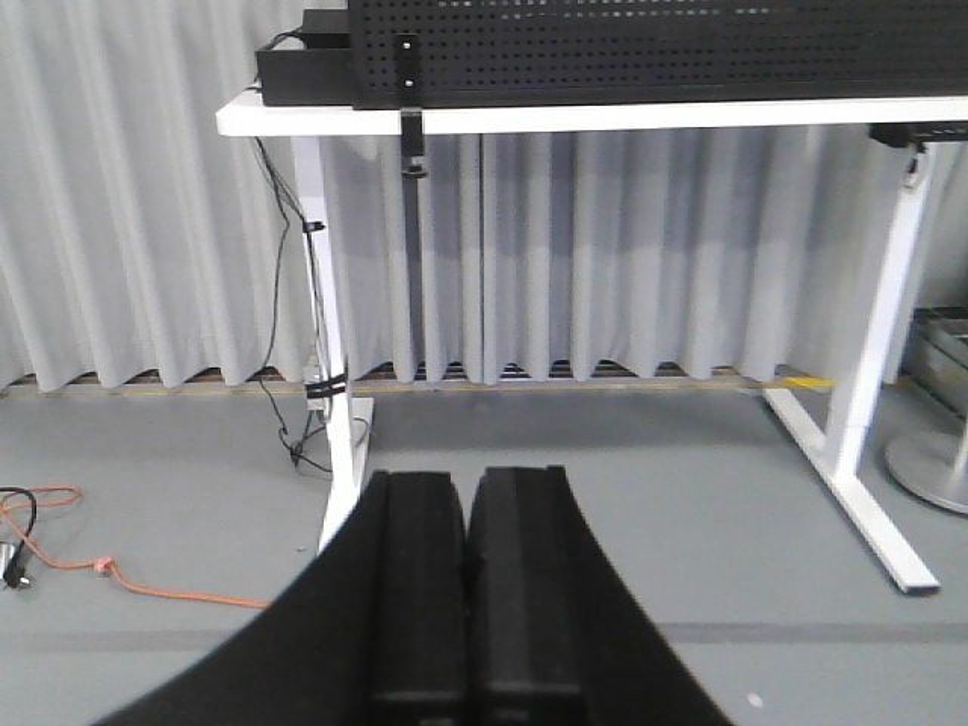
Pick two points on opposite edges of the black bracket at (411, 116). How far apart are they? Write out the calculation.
True span ~ 18.0 cm
Endpoints: (406, 35), (415, 177)
Span in the image = sqrt((415 - 406)**2 + (177 - 35)**2) = 142 px
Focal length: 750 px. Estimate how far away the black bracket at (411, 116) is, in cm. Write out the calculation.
Distance = focal length * true span / span in the image = 750 * 18.0 / 142 = 95.1 cm
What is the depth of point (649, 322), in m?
1.91
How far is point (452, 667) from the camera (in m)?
0.08
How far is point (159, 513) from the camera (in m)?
1.54
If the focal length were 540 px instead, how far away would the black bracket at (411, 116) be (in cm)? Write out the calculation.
Distance = focal length * true span / span in the image = 540 * 18.0 / 142 = 68.5 cm
